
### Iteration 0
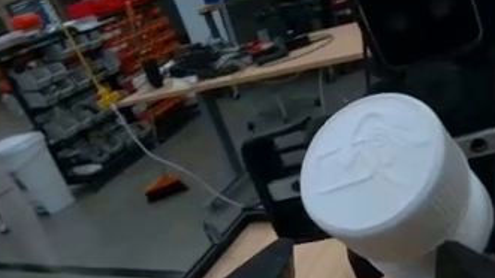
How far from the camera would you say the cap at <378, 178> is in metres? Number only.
0.09

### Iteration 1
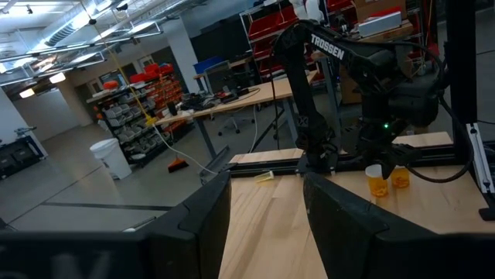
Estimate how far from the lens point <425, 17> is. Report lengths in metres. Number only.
3.24
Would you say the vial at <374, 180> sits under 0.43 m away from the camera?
No.
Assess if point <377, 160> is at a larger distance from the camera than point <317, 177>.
Yes.
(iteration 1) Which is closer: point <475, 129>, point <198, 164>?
point <475, 129>
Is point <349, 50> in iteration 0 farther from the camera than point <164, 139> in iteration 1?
No.
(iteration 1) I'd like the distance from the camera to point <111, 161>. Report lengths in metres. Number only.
3.65
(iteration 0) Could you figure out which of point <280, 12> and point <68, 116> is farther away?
point <68, 116>
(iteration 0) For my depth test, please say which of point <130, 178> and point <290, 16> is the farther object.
point <130, 178>
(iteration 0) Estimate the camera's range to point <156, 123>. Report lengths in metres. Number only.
4.64
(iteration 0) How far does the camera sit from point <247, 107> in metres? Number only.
4.26
